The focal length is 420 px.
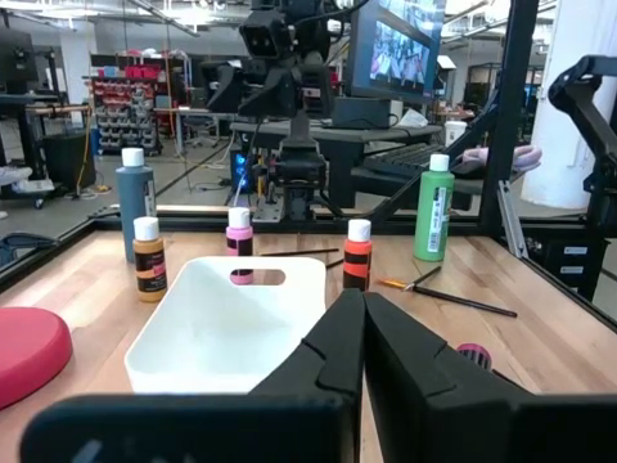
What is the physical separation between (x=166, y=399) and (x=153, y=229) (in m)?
0.470

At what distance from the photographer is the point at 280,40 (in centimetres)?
46.6

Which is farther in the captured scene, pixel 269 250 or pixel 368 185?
pixel 368 185

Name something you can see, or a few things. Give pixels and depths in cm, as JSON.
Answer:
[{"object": "white tray", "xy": [230, 320], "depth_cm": 42.1}]

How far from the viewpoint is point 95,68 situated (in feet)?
12.211

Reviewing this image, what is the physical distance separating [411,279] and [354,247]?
0.125 metres

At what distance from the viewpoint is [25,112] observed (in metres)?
3.183

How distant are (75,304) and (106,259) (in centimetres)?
12.7

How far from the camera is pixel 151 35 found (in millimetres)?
3826

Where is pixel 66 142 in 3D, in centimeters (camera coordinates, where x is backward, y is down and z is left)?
(-326.2, -68.8, 186.4)

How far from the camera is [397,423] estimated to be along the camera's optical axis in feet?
0.241

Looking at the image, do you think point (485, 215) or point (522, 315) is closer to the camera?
point (522, 315)

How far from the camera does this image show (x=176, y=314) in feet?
1.166

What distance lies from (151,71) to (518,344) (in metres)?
4.042

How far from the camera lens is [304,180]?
27.28 inches

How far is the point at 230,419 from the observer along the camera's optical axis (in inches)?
1.39

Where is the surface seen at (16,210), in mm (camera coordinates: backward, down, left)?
(-2865, -143, 1975)
